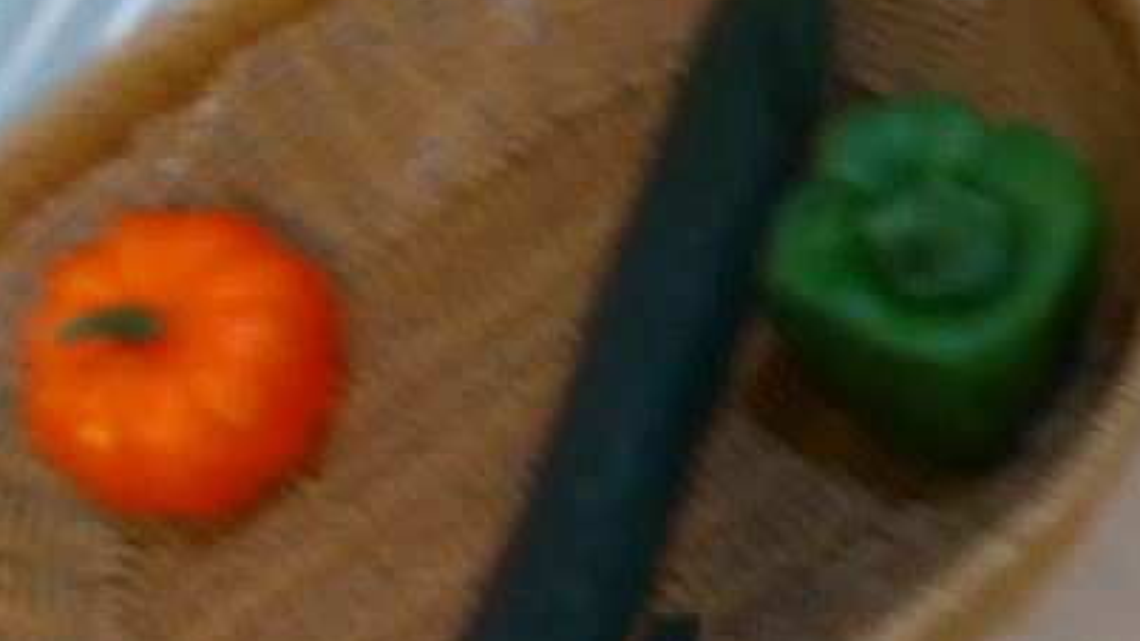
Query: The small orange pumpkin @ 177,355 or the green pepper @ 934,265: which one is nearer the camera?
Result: The green pepper, I think.
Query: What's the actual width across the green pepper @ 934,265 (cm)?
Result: Probably around 7.5 centimetres.
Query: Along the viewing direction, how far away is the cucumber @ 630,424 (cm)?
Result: 39.9 centimetres.
